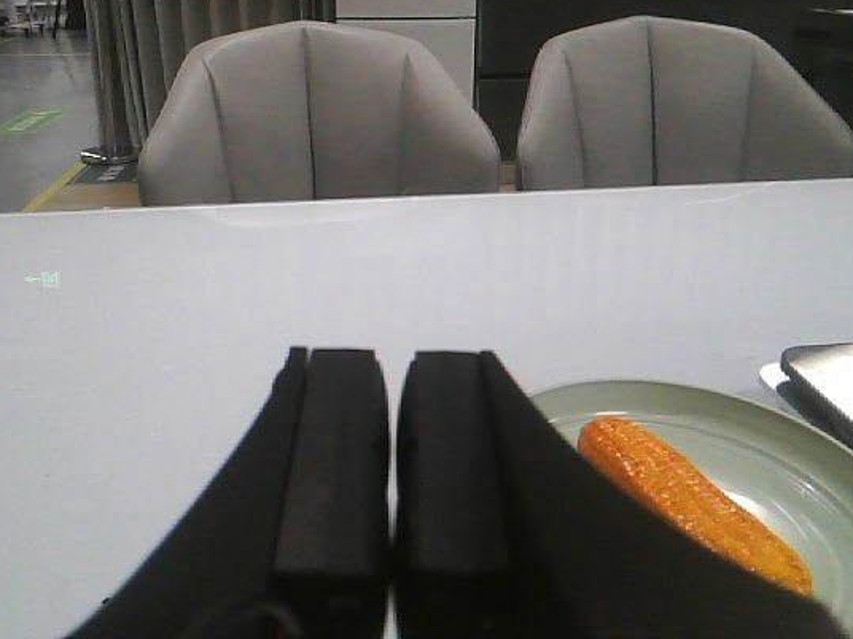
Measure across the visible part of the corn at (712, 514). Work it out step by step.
True size ~ 12.1 cm
Opposite edges: (587, 424), (813, 588)
Size in pixels = sqrt((813 - 587)**2 + (588 - 424)**2) = 279 px
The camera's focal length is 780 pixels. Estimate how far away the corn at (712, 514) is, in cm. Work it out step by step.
Depth = focal length * true size / size in pixels = 780 * 12.1 / 279 = 33.8 cm
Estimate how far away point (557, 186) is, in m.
1.13
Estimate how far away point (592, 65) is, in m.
1.18
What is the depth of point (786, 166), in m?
1.14
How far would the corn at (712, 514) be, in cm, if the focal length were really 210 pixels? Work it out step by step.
Depth = focal length * true size / size in pixels = 210 * 12.1 / 279 = 9.1 cm
